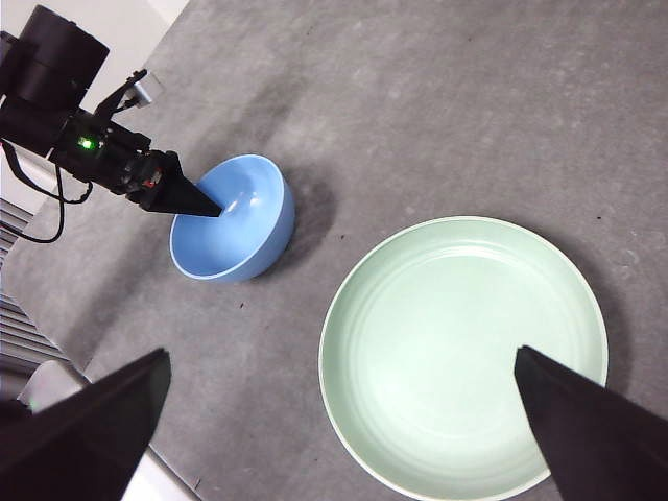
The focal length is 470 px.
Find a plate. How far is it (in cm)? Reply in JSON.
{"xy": [459, 350], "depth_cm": 34.3}
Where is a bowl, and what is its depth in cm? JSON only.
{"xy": [235, 219], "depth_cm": 50.2}
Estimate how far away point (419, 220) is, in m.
0.411
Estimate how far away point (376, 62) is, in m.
0.526
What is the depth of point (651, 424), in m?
0.082
